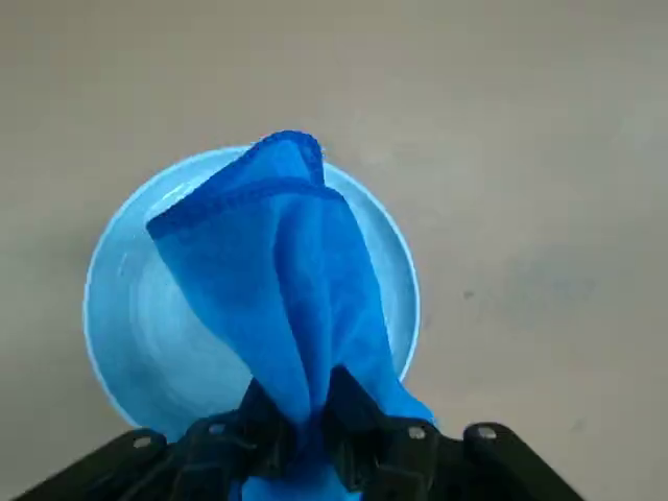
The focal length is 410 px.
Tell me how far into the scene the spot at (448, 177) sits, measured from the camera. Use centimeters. Approximately 27.3 cm
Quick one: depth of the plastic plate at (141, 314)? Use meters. Approximately 0.250 m
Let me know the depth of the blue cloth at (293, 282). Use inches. Approximately 5.2 in
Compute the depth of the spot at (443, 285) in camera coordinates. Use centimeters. Approximately 27.9 cm
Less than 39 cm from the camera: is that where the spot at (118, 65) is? Yes
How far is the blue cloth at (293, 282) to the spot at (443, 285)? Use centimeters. Approximately 17.1 cm
